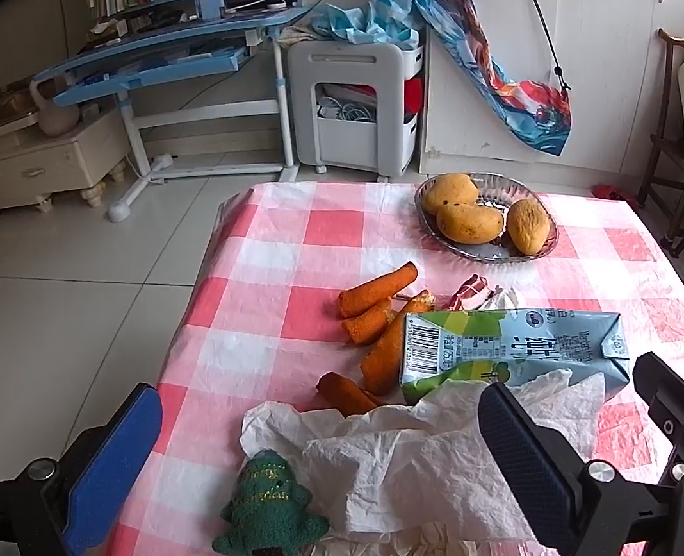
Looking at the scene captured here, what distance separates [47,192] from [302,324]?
4.851 ft

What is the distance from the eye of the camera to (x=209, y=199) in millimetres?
1250

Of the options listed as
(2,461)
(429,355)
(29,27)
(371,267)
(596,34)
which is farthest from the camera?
(29,27)

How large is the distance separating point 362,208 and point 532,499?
35.6 cm

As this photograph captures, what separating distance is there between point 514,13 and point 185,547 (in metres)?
1.285

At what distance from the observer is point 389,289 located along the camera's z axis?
0.306 meters

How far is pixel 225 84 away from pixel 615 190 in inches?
59.27

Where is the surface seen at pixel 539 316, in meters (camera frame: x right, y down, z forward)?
(0.108, 0.021, 0.196)

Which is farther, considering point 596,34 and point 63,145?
point 63,145

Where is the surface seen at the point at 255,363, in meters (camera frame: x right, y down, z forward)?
(-0.062, 0.061, 0.274)

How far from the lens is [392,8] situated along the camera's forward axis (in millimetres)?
881

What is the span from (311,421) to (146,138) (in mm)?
1609

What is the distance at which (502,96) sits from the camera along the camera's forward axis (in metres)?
0.995

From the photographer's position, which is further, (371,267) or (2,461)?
(2,461)

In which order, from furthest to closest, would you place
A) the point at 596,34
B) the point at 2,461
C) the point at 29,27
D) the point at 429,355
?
the point at 29,27 → the point at 596,34 → the point at 2,461 → the point at 429,355

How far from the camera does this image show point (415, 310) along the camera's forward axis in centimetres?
28.0

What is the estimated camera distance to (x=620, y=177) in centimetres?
119.3

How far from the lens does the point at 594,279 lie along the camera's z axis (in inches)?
12.83

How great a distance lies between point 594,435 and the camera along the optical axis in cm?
14.7

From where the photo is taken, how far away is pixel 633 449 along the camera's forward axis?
202mm

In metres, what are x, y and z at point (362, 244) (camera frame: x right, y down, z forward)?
(0.019, -0.031, 0.367)

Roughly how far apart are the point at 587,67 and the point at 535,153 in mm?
364

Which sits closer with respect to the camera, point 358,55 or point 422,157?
point 358,55
